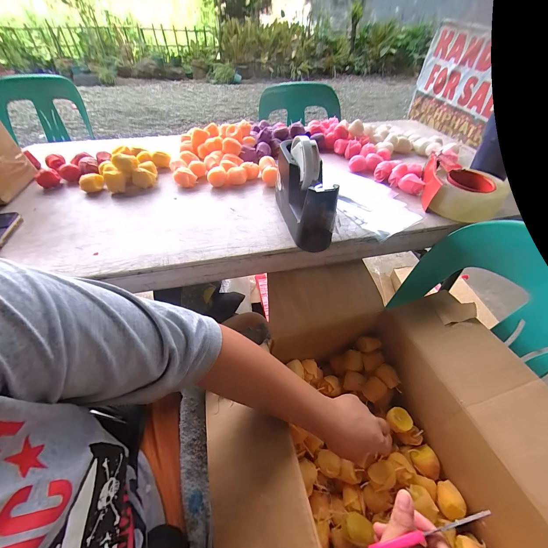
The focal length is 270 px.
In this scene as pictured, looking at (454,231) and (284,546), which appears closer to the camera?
(284,546)

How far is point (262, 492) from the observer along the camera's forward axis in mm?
309

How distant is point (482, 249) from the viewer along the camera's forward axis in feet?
1.502

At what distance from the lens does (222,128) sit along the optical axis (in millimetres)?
663

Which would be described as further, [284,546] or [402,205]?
[402,205]

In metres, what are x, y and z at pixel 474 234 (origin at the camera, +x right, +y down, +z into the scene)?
(0.341, -0.067, 0.457)

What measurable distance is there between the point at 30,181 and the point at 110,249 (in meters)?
0.304

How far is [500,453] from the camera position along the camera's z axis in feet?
1.106

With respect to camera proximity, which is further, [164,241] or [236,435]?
[164,241]

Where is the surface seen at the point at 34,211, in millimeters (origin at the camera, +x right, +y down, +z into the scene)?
(-433, -113, 485)

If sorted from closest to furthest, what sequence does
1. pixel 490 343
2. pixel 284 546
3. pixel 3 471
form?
pixel 3 471 → pixel 284 546 → pixel 490 343

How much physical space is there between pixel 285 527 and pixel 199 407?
189 millimetres

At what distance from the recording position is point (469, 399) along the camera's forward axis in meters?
0.381

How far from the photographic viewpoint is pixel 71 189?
0.543 m

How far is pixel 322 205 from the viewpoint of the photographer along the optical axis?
372mm

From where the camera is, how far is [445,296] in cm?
49.0

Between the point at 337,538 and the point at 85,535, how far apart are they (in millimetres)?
362

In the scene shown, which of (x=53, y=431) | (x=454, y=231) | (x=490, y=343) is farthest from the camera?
(x=454, y=231)

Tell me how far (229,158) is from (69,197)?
0.328m

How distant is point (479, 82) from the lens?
1.696 m

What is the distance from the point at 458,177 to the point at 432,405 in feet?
1.367

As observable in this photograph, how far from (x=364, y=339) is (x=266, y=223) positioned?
0.293 m

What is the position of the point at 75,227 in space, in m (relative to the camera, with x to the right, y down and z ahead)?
(-0.337, -0.078, 0.456)
